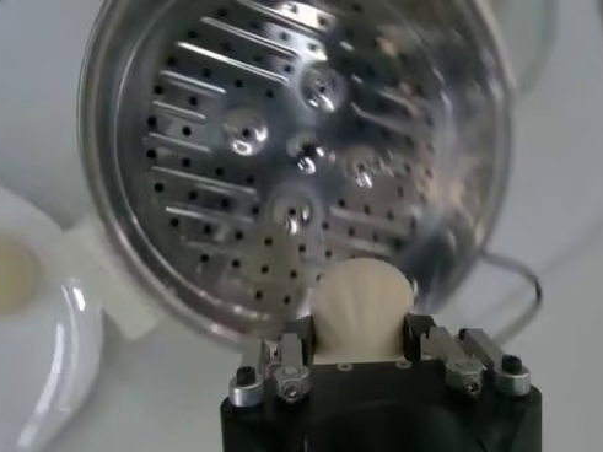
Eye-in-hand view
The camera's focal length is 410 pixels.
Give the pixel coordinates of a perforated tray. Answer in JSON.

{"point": [294, 160]}

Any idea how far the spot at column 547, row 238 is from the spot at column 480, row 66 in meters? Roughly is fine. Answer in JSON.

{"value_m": 0.41}

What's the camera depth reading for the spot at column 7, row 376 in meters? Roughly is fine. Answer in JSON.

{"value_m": 0.44}

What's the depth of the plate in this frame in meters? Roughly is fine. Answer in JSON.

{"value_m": 0.45}

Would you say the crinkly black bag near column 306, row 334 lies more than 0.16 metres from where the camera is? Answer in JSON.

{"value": null}

